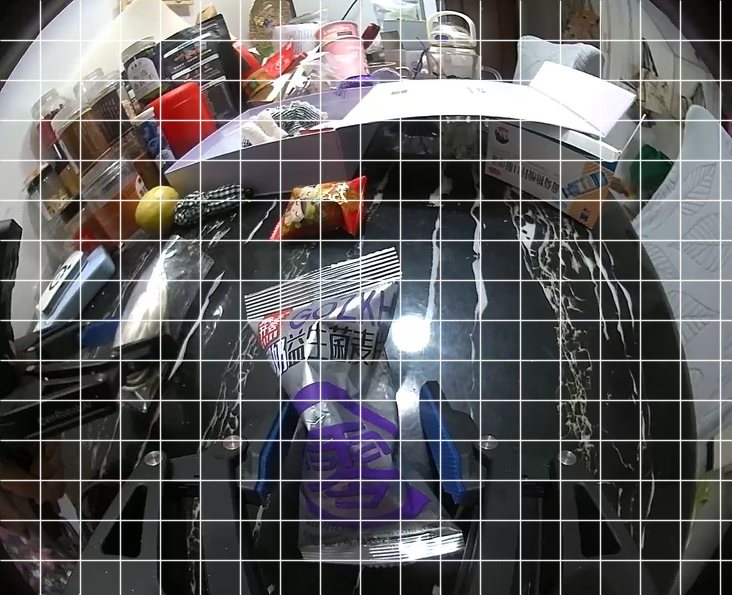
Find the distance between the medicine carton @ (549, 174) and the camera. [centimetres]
17.4cm.
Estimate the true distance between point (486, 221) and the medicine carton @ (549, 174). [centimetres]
7.8cm.
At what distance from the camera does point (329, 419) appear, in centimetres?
8.5cm.
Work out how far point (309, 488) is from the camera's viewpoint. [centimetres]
8.3cm.
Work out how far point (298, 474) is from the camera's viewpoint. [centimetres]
11.4cm.
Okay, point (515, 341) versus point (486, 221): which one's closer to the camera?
Point (515, 341).
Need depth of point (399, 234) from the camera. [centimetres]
19.3cm.
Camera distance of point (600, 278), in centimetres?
14.5cm.
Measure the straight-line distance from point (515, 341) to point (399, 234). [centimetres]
10.8cm.
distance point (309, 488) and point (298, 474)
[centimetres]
3.6cm.
